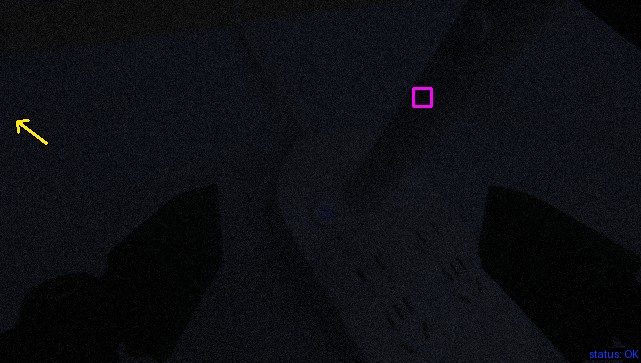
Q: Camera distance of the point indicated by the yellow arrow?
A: From the viewpoint of this photo, the point indicated by the yellow arrow is 190mm away.
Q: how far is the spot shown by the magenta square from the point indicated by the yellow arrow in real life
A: The segment joining the point indicated by the yellow arrow and the spot shown by the magenta square has a length of 226mm.
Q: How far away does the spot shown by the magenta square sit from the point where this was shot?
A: Looking through the camera, the spot shown by the magenta square is about 120mm away.
